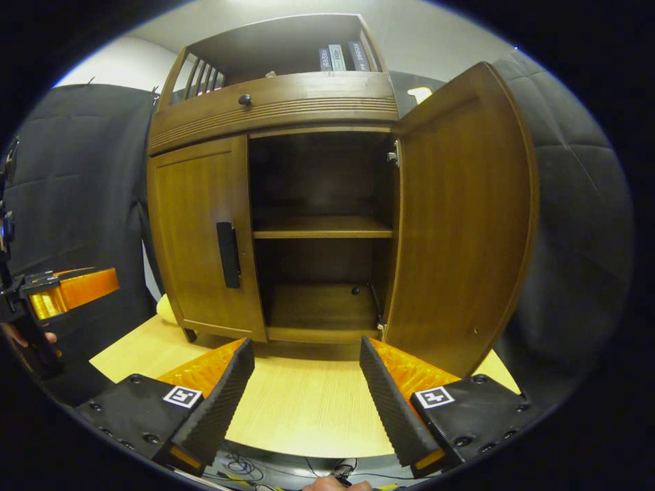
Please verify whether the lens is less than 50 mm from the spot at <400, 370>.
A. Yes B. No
B

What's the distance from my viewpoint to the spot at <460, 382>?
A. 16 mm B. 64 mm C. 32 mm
B

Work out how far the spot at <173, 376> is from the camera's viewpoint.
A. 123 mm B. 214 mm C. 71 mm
C

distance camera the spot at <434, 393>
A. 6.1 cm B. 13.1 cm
A

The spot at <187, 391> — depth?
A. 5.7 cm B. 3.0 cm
A

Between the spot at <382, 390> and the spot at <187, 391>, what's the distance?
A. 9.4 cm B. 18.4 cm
A

